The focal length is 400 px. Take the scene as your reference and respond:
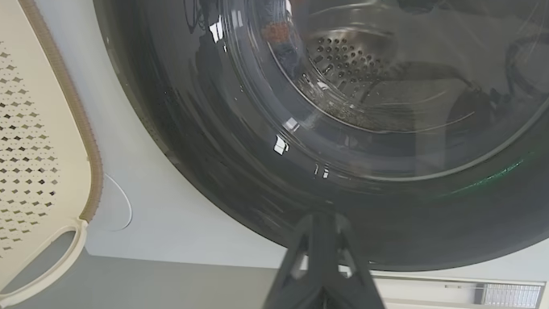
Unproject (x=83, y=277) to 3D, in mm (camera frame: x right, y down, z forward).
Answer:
(-274, 179, 605)

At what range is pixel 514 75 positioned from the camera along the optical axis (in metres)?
0.31

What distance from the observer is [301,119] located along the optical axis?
15.42 inches

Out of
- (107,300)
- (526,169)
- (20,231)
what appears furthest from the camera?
(107,300)

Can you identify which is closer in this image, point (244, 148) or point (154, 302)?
point (244, 148)

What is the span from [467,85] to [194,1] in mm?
248

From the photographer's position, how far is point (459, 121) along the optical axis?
34.0cm

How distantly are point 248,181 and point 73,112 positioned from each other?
20.3 centimetres

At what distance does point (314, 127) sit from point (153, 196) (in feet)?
0.73

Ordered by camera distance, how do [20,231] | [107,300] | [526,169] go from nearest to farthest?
[526,169] → [20,231] → [107,300]

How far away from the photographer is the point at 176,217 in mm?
498

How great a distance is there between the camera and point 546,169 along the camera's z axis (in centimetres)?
30.5

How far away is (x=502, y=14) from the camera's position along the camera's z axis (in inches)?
11.94

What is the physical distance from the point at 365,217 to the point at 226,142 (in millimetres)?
151

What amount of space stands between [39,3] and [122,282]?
0.46m

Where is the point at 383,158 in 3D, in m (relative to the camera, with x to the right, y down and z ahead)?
(0.106, 0.005, 0.371)

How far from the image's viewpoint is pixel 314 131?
39.0cm

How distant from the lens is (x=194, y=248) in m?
0.52

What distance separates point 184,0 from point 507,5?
0.872 ft

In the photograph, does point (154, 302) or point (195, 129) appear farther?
point (154, 302)

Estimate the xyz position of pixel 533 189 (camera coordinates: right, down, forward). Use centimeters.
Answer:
(22.7, 3.2, 31.3)

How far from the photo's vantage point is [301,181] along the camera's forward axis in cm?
38.0
